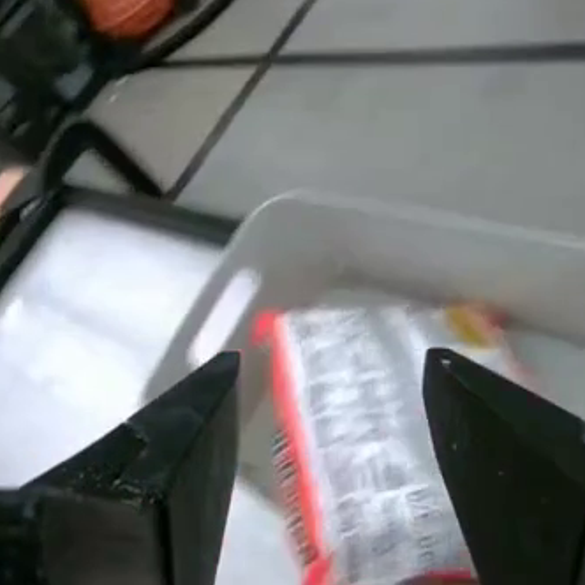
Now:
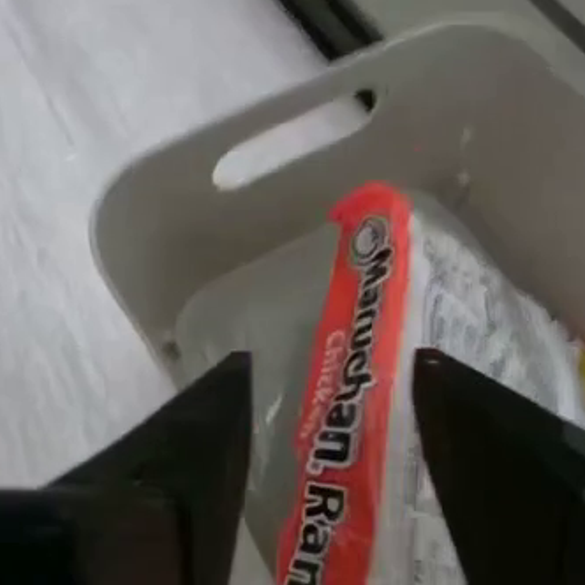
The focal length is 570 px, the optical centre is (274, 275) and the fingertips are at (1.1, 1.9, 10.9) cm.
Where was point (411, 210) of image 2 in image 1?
[284, 312]
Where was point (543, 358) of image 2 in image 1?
[397, 334]
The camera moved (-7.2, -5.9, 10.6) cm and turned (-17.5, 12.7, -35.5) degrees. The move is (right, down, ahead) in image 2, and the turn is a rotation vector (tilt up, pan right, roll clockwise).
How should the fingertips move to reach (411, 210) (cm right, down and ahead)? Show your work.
Match in image 1: (284, 312)
Lens distortion: small
With the camera's turn undone = (284, 312) rotated by (17.5, -12.7, 35.5) degrees = (192, 104)
Parallax in x = 192 - 411 = -219 px
Pixels from centre = 192 - 274 = -82 px
Depth = (focal length * move right - pixels from centre * move ahead) / parallax = (570 * (-7.2) - (-82) * 10.6) / (-219) = (-4104 - (-869.2)) / (-219) = -3234.8 / (-219) = 14.8 cm
Right of the camera = (x - centre x) * depth / focal length = (411 - 274) * 14.8 / 570 = 3.6 cm
Down from the camera = (y - centre y) * depth / focal length = (210 - 275) * 14.8 / 570 = -1.7 cm
Offset = (right, down, depth) - fingertips = (3.6, -1.7, 14.8) - (1.1, 1.9, 10.9) = (2.5, -3.6, 3.9) cm
Between the fingers? no
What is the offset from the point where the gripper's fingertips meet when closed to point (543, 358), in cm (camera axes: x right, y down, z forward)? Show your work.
Match in image 1: (397, 334)
Lens distortion: small
With the camera's turn undone = (397, 334) rotated by (17.5, -12.7, 35.5) degrees = (272, 191)
Parallax in x = 272 - 543 = -271 px
Pixels from centre = 272 - 274 = -2 px
Depth = (focal length * move right - pixels from centre * move ahead) / parallax = (570 * (-7.2) - (-2) * 10.6) / (-271) = (-4104 - (-21.2)) / (-271) = -4082.8 / (-271) = 15.1 cm
Right of the camera = (x - centre x) * depth / focal length = (543 - 274) * 15.1 / 570 = 7.1 cm
Down from the camera = (y - centre y) * depth / focal length = (358 - 275) * 15.1 / 570 = 2.2 cm
Offset = (right, down, depth) - fingertips = (7.1, 2.2, 15.1) - (1.1, 1.9, 10.9) = (6.0, 0.3, 4.2) cm
Between the fingers? no
